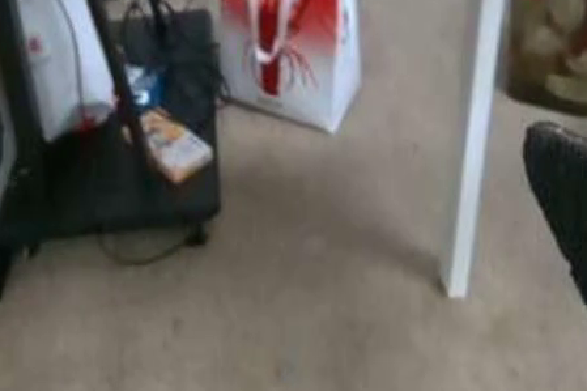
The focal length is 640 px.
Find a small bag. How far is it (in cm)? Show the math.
Pixel: (290, 20)
Edges: (219, 28), (357, 24)
Size in the image = sqrt((357 - 219)**2 + (28 - 24)**2) = 138 px
True size ~ 30.3 cm
Depth = focal length * true size / size in the image = 640 * 30.3 / 138 = 140.5 cm
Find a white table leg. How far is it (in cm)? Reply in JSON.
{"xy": [475, 81], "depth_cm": 87.6}
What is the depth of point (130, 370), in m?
0.991
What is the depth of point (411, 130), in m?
1.309
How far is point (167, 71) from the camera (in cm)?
144.7
